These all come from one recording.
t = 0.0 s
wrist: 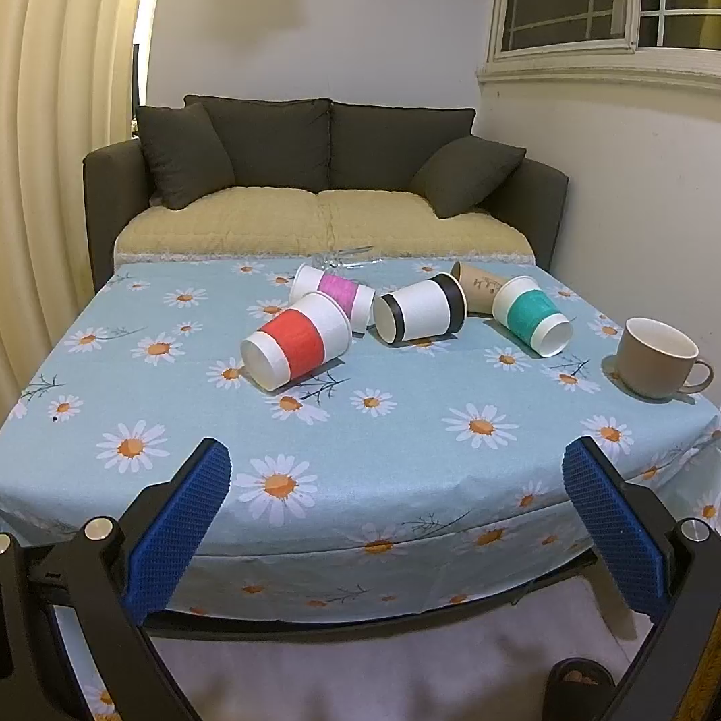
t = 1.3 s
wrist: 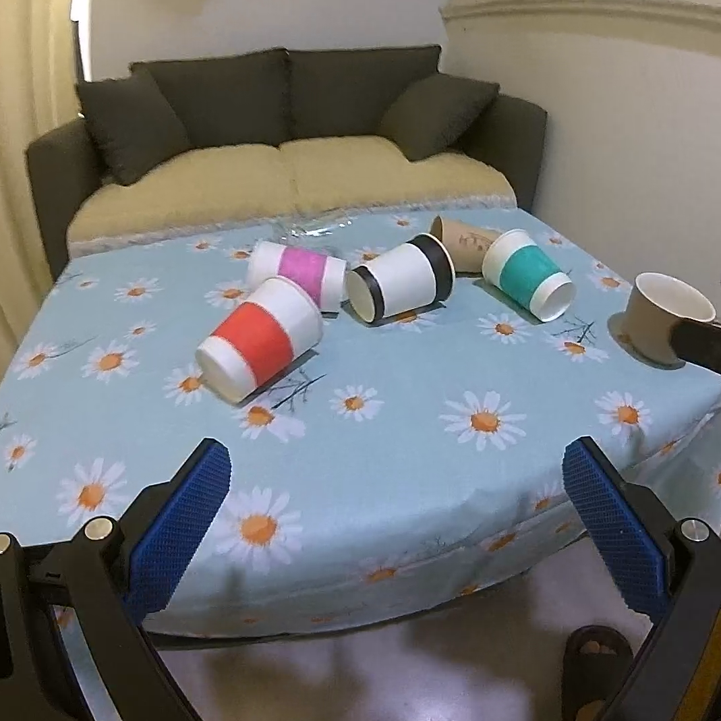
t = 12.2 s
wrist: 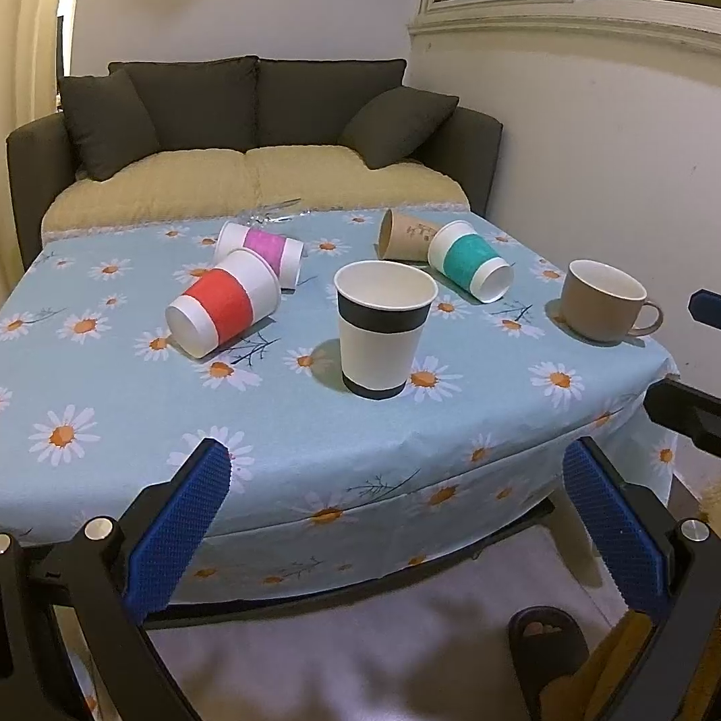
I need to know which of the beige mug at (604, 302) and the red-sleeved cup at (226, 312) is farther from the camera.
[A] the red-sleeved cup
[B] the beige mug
[B]
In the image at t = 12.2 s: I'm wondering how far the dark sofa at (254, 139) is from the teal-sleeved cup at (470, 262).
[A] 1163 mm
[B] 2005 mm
[A]
